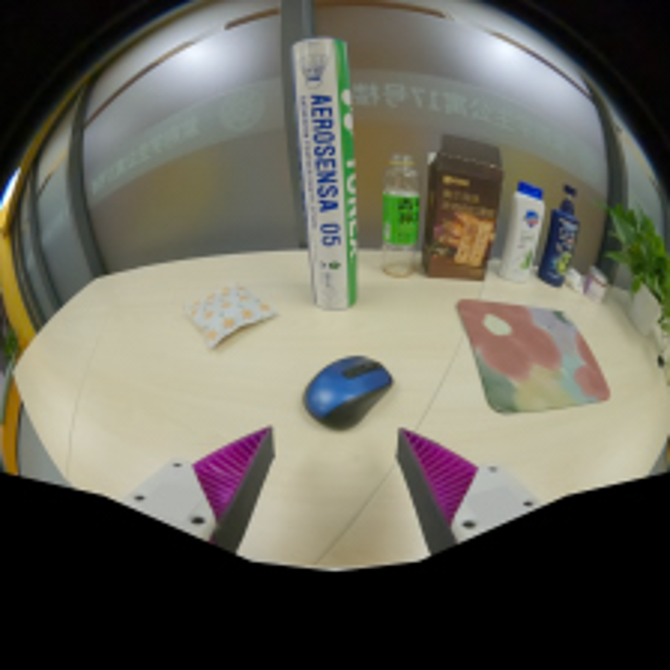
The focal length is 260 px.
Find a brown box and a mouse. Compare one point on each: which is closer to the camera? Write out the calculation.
Brown box: at (465, 174), depth ≈ 30.7 cm
Mouse: at (345, 390), depth ≈ 22.8 cm
Depths: 22.8 < 30.7
Answer: mouse
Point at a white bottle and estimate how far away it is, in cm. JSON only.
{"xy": [527, 213], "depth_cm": 33.2}
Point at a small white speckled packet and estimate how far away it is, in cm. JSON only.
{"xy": [225, 309], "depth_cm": 34.9}
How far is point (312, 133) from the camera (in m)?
0.22
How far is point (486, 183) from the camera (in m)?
0.31
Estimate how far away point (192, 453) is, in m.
0.21
